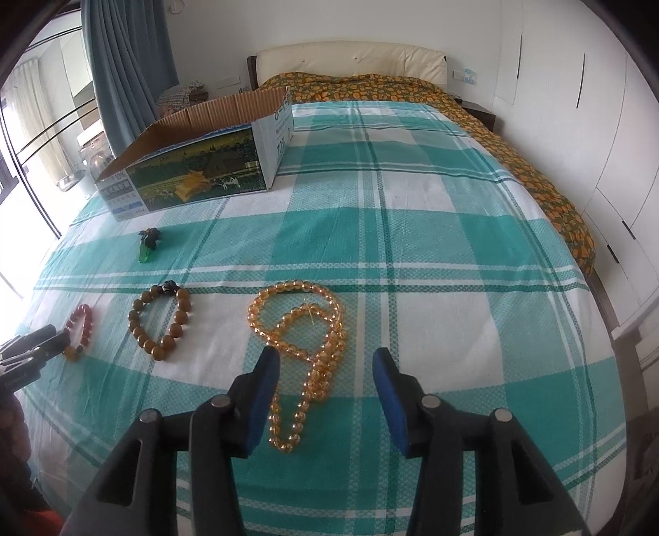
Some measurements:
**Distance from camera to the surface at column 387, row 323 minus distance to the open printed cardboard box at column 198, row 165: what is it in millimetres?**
About -71 mm

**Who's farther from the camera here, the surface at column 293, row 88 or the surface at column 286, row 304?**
The surface at column 293, row 88

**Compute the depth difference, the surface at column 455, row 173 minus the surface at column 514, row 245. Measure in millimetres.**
About 79 mm

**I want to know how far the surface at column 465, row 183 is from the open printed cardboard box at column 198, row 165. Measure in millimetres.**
About 316 mm

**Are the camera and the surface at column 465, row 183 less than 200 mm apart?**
No

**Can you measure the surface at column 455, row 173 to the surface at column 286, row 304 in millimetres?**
About 270 mm

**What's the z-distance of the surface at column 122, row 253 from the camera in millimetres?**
About 242 mm

